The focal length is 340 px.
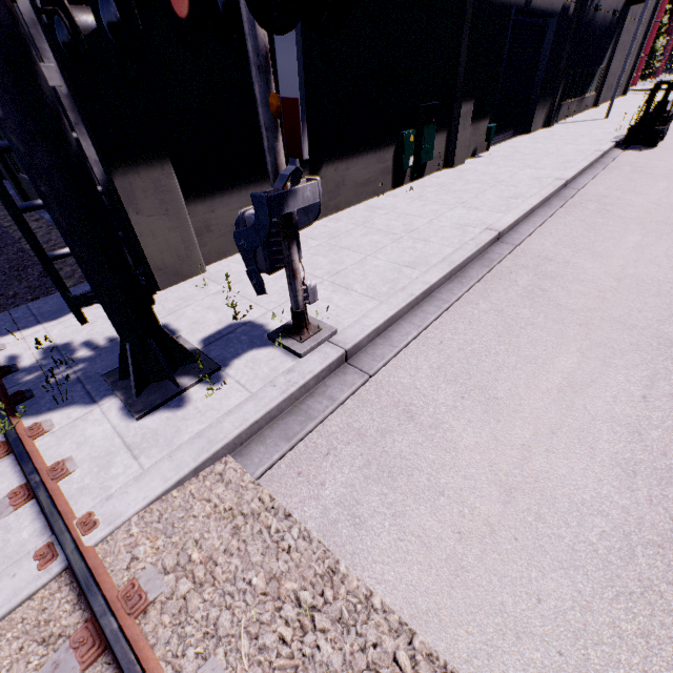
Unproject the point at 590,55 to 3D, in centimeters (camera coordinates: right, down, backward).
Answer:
(1496, -1658, -1983)

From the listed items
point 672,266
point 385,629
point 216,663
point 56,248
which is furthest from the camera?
point 56,248

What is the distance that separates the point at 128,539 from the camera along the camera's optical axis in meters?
2.70

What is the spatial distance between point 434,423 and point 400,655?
2.00m

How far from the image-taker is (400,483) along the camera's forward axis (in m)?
3.18

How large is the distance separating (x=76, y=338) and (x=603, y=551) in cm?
663

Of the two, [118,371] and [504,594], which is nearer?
[504,594]

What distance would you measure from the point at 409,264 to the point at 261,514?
15.9 feet

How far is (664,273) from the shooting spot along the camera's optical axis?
19.4 feet

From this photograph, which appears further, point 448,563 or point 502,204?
point 502,204

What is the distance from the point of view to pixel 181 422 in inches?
142

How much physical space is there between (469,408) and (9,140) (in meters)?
4.77

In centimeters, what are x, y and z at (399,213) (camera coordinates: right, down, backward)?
(159, -312, -858)

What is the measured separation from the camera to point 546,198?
902 centimetres

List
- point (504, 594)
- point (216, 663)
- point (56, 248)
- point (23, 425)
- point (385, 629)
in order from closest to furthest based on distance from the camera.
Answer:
point (216, 663)
point (385, 629)
point (504, 594)
point (23, 425)
point (56, 248)

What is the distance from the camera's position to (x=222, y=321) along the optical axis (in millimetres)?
5121

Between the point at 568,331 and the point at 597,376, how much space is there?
925 millimetres

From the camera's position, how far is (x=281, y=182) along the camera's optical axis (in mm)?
3283

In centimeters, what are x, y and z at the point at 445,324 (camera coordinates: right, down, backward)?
(166, -18, -514)

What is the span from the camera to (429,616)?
2387mm

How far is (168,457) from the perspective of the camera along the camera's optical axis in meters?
3.23

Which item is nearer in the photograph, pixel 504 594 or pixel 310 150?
pixel 504 594

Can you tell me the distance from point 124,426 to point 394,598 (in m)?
3.08
